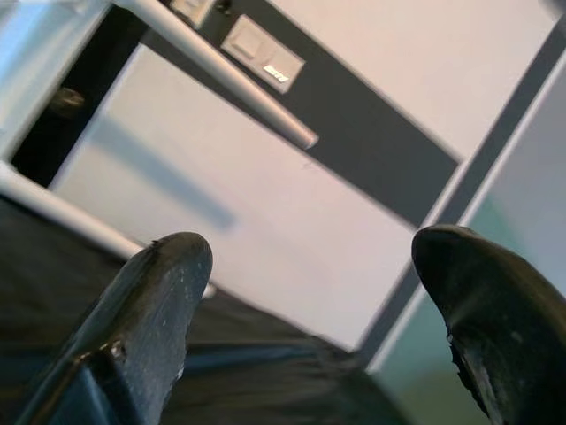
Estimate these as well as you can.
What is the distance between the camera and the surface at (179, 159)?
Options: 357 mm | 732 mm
732 mm
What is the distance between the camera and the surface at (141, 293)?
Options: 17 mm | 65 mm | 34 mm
65 mm
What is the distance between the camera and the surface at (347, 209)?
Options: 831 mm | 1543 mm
831 mm
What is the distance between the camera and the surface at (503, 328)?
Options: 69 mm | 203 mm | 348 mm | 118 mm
69 mm
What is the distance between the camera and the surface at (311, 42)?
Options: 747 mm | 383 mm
747 mm
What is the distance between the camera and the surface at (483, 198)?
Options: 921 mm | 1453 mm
921 mm
